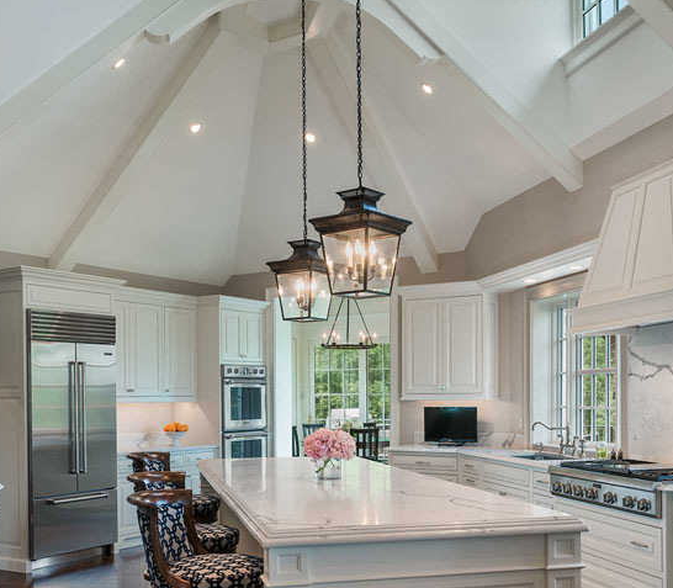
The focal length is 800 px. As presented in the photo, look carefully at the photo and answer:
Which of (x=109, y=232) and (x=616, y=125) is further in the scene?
(x=109, y=232)

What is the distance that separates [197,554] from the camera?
13.4ft

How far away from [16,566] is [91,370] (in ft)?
5.73

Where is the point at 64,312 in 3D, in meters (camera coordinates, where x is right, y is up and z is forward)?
(-2.37, -0.16, 6.98)

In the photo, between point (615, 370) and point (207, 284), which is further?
point (207, 284)

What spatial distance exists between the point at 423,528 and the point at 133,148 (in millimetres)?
5192

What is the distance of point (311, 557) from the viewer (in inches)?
114

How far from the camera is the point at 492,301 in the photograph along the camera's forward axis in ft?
25.6

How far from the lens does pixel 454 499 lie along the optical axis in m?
3.65

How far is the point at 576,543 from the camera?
122 inches

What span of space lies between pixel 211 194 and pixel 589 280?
4.36 m

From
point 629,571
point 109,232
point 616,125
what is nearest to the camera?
point 629,571

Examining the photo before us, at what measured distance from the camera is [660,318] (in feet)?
15.3

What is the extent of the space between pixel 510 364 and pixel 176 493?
440 centimetres

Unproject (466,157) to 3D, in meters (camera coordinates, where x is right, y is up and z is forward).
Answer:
(1.17, 1.23, 7.31)

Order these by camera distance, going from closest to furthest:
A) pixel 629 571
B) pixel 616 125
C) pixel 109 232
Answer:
pixel 629 571, pixel 616 125, pixel 109 232

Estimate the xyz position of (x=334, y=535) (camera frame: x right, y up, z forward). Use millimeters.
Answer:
(-6, -880, 2884)

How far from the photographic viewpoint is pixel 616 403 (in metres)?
6.23

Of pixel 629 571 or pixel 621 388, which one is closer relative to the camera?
pixel 629 571

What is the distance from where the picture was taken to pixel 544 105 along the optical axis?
6073 millimetres

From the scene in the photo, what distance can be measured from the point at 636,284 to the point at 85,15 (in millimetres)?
3774

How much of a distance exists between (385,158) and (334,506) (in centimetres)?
487

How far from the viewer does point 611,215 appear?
5430mm
